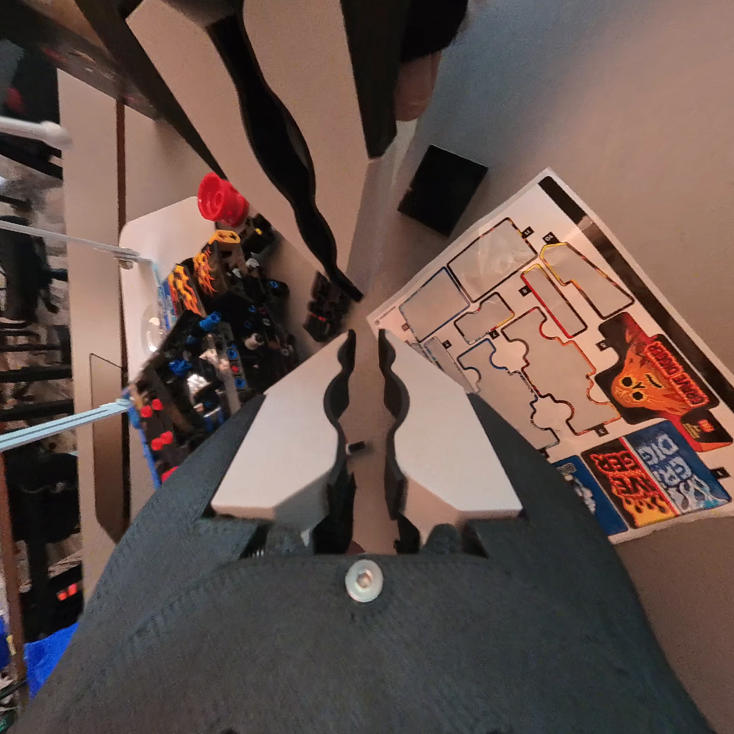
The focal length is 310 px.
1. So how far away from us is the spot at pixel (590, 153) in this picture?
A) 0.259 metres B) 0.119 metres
B
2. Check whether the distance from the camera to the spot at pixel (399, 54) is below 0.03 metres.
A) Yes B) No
B
